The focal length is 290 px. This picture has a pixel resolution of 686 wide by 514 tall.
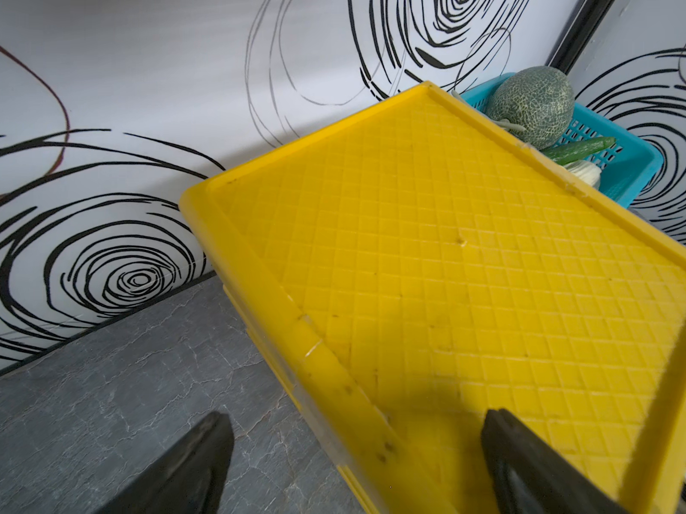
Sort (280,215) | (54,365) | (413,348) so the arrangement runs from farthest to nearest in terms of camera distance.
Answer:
(54,365) → (280,215) → (413,348)

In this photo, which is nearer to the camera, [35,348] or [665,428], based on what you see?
[665,428]

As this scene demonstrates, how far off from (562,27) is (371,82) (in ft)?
1.393

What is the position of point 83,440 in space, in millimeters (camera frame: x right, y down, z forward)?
(-237, 158, 272)

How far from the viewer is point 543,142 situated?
1.377ft

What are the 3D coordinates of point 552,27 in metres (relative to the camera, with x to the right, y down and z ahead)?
(0.360, -0.369, 0.479)

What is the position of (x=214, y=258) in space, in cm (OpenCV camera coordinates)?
(-5.4, 0.1, 12.5)

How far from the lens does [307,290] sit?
0.382ft

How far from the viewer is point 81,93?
0.218 m

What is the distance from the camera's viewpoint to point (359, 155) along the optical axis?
16.3cm

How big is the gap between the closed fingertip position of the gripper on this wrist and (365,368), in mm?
16

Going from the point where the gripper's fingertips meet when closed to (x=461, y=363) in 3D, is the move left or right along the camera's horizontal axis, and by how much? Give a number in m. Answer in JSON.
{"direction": "right", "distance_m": 0.040}

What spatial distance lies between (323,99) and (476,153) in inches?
8.59

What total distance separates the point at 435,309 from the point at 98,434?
13.22 inches

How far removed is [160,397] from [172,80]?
275mm

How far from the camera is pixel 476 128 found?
7.25 inches

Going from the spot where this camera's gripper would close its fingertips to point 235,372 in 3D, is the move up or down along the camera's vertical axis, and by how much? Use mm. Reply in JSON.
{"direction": "down", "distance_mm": 64}

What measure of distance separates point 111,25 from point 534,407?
0.317 m

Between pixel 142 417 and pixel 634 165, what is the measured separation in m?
0.692

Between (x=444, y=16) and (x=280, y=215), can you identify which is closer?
(x=280, y=215)

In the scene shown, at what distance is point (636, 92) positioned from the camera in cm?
47.2

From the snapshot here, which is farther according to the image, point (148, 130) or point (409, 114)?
point (148, 130)

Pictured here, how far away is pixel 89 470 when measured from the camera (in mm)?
261

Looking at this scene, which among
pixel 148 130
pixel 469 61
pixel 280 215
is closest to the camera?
pixel 280 215

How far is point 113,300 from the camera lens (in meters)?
0.343

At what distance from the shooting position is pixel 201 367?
31.1cm

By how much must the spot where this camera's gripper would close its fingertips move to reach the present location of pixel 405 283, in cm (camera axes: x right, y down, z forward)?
(2.3, -4.0, 2.8)
